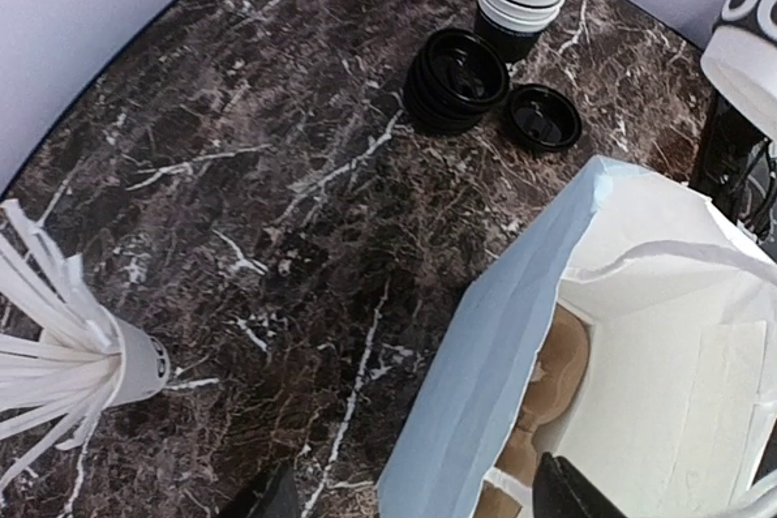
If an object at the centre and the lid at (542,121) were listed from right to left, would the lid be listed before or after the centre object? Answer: before
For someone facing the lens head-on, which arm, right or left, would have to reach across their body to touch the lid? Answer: right
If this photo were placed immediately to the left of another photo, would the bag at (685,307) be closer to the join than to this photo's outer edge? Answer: yes
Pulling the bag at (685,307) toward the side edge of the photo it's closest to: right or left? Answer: right
